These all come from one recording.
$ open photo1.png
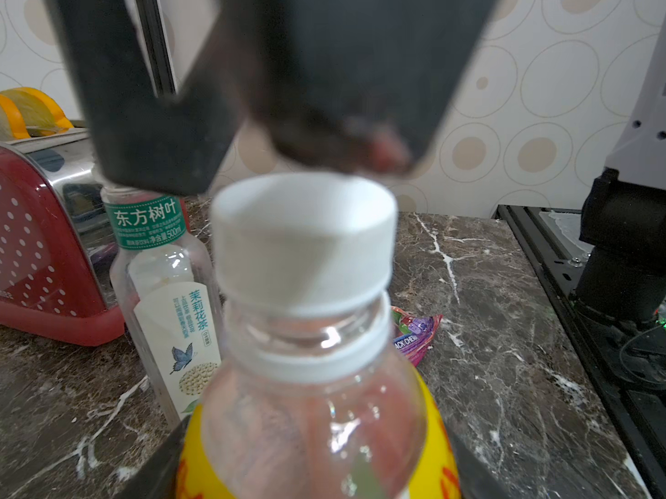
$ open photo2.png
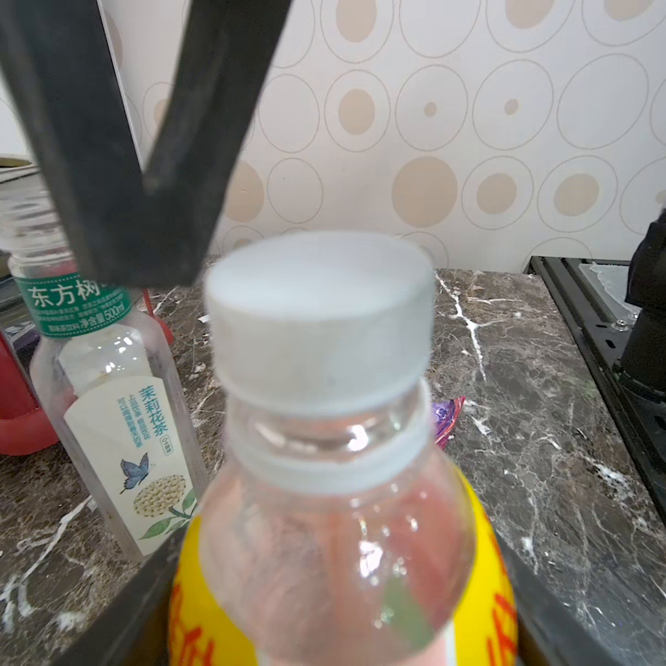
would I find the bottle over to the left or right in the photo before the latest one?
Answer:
Left.
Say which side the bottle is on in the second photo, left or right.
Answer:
Left.
